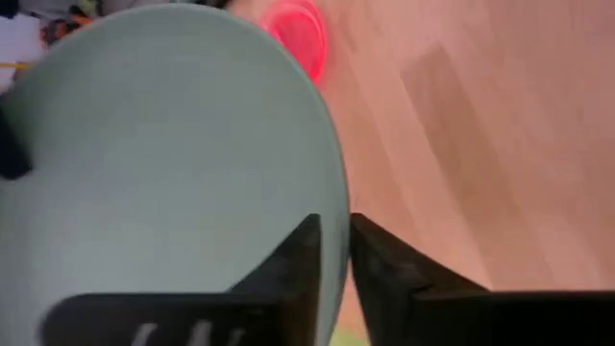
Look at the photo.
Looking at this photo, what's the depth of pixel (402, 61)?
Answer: 32 cm
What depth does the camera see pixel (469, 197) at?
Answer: 28 cm
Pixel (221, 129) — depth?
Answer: 15 cm
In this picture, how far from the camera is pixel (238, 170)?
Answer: 15 cm
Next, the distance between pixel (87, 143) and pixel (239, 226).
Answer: 9 cm
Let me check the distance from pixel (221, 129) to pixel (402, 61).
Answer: 24 cm
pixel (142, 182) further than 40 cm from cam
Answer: nope
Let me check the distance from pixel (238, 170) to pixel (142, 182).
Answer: 6 cm
